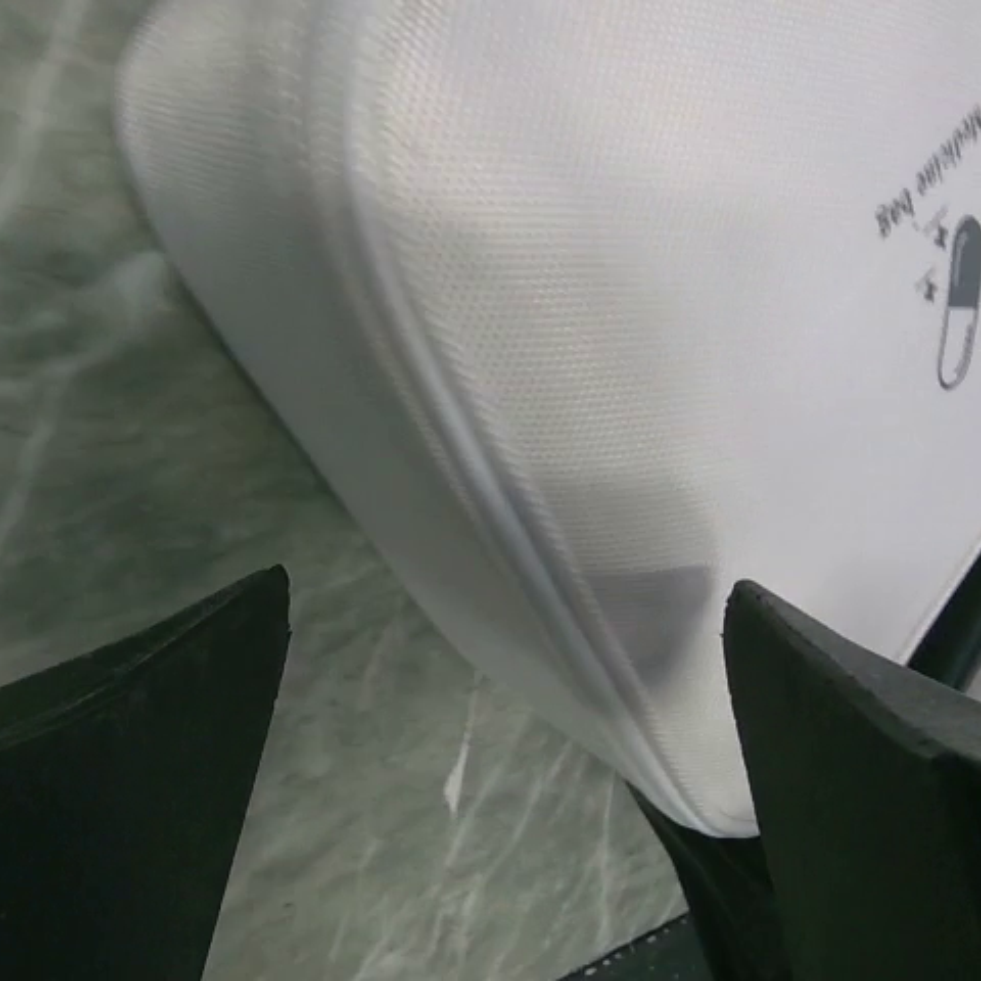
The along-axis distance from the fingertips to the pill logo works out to 89 mm.
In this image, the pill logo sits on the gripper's right.
